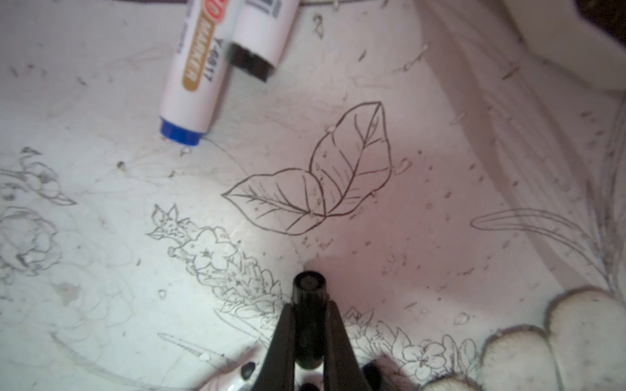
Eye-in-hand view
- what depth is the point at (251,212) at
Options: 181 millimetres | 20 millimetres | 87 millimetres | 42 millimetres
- 87 millimetres
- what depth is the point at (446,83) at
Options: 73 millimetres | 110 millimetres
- 73 millimetres
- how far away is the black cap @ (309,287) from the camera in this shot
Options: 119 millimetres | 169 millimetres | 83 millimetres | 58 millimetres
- 83 millimetres
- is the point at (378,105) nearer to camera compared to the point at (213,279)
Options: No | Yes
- Yes
